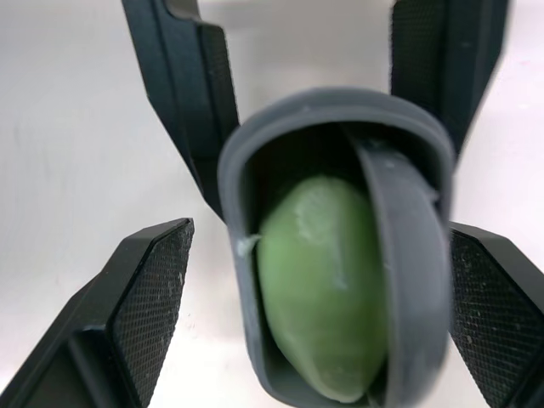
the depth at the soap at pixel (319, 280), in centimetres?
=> 5.8 centimetres.
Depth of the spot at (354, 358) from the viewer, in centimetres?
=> 5.9 centimetres.
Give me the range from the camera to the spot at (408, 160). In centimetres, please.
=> 6.2 centimetres.
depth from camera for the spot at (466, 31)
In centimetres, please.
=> 6.3 centimetres.
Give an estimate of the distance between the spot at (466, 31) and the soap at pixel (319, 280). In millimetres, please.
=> 55 millimetres.
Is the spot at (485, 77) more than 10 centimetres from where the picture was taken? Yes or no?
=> No.
